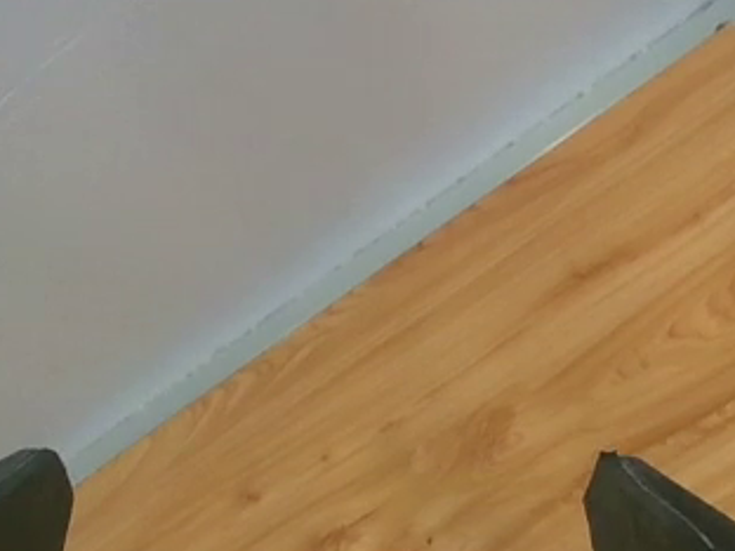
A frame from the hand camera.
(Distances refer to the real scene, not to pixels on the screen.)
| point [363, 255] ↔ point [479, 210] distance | 8.3cm |
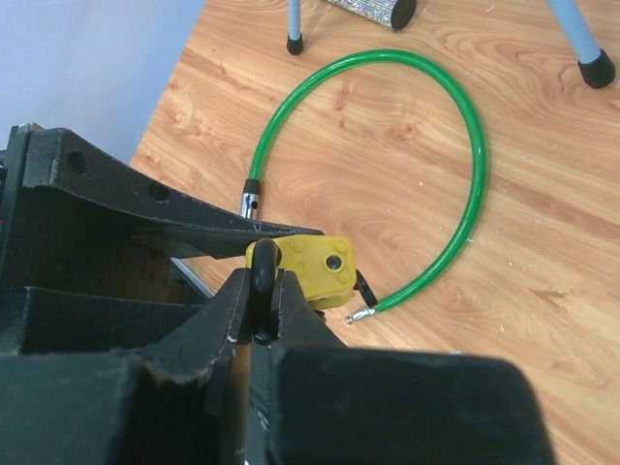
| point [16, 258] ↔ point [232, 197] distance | 42.5cm |
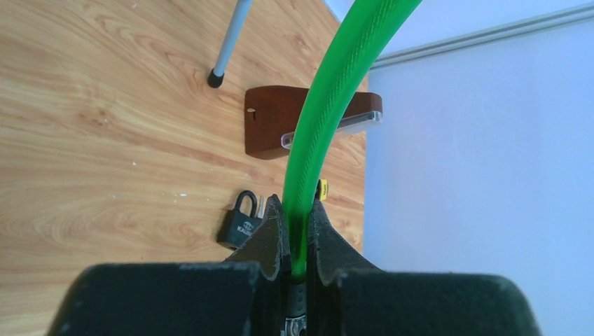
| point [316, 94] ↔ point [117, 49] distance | 31.6cm |
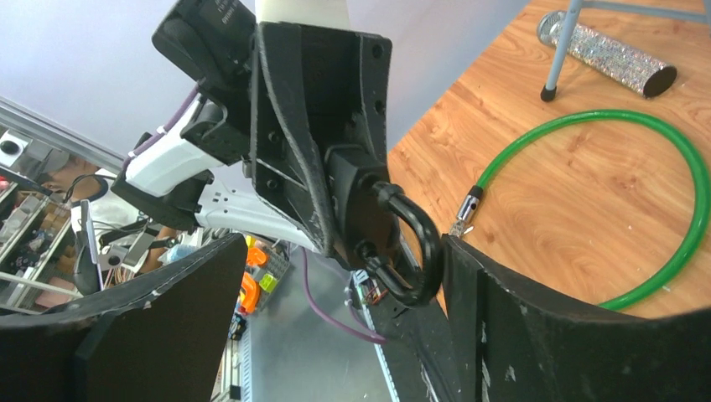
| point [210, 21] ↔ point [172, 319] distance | 22.5cm |
